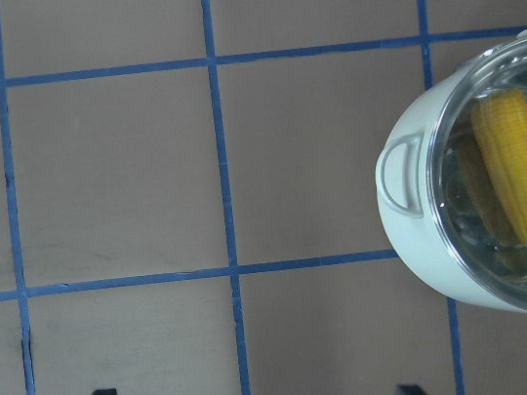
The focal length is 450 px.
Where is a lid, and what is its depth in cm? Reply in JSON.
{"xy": [475, 170], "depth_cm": 45.0}
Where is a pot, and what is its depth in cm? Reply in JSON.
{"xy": [452, 238], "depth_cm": 37.0}
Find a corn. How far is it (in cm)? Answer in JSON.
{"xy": [498, 117], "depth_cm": 41.7}
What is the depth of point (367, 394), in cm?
50.4
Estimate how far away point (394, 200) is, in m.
0.41
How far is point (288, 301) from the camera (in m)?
0.51
